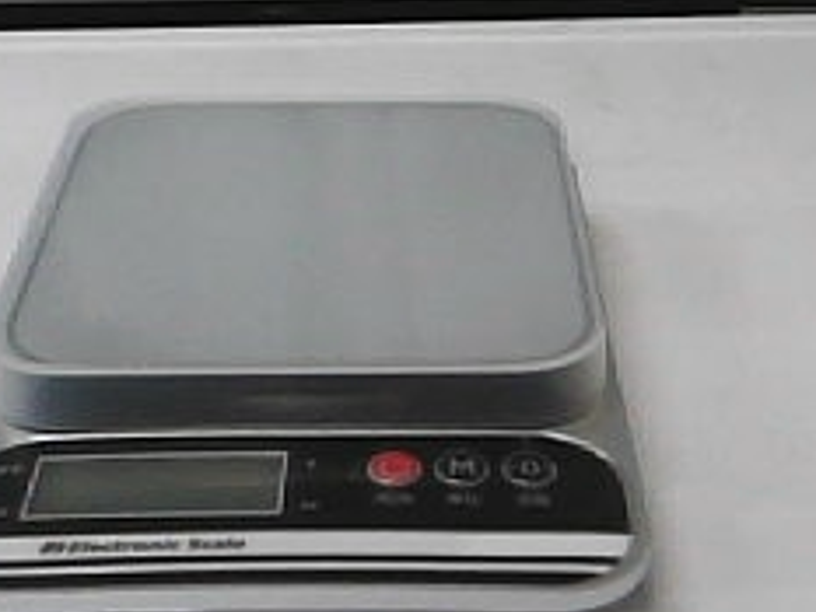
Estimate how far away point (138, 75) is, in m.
0.62
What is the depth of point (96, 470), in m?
0.37
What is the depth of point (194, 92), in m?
0.61
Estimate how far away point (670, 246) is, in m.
0.50
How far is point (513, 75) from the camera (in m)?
0.62
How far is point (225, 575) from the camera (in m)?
0.34
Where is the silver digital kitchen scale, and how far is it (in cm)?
(257, 368), 37.8 cm
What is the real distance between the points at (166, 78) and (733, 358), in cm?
25.9
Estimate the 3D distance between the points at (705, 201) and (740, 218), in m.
0.01
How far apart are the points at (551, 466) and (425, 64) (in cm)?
28.4
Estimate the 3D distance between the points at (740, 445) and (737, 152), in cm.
16.2
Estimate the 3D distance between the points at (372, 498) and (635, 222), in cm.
17.9
